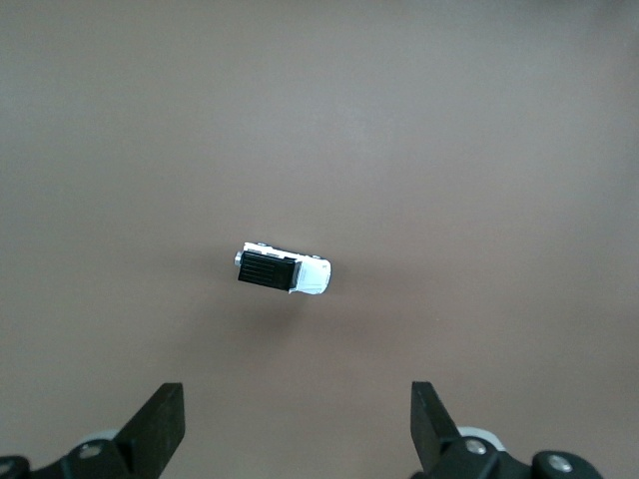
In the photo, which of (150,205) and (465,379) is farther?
(465,379)

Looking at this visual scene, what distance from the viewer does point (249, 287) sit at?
572 millimetres

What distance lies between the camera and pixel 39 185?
0.544 m

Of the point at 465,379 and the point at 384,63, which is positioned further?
the point at 465,379

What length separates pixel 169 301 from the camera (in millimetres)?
573

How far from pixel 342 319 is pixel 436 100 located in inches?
13.41

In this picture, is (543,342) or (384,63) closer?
(384,63)

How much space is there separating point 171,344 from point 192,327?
0.043m

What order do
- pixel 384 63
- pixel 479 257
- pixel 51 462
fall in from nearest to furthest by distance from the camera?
1. pixel 384 63
2. pixel 479 257
3. pixel 51 462

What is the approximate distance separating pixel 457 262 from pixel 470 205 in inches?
3.39

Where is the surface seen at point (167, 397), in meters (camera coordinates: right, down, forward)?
(-0.056, 0.056, 0.140)

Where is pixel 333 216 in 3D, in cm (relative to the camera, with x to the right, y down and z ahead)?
(1.6, -4.0, 55.7)

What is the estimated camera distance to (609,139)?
542mm

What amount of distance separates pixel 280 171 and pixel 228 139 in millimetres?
84

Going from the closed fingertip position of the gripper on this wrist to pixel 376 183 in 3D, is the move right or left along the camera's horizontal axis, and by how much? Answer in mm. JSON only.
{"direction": "right", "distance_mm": 87}

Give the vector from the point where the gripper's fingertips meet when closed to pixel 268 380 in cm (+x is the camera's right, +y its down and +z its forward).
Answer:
(-7.4, 14.8, 42.9)

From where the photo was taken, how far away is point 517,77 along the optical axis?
1.735 feet

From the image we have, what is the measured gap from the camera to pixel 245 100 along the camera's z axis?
53.0 centimetres

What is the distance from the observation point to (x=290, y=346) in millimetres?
586

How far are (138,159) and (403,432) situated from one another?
22.61 inches

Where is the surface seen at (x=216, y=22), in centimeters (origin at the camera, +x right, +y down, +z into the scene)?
(-14.2, -29.6, 51.3)

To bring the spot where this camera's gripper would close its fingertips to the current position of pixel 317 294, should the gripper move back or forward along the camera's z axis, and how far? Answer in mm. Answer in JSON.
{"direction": "forward", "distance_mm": 410}

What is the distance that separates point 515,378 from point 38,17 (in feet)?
2.793

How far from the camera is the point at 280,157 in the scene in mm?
543

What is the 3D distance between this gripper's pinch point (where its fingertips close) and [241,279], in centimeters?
37.0

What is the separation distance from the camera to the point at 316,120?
21.06 inches

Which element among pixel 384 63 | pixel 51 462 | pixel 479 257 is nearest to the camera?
pixel 384 63
